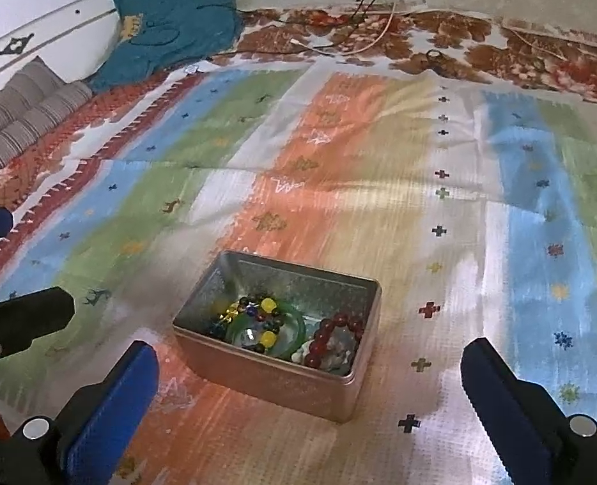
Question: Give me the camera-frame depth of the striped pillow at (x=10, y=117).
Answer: ~0.70 m

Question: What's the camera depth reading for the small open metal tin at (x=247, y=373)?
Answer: ~0.27 m

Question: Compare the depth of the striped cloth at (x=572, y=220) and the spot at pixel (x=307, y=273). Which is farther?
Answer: the striped cloth at (x=572, y=220)

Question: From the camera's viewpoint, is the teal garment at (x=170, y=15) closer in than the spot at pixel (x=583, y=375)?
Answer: no

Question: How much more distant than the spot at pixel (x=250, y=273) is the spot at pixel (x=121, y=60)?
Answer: ~0.55 m

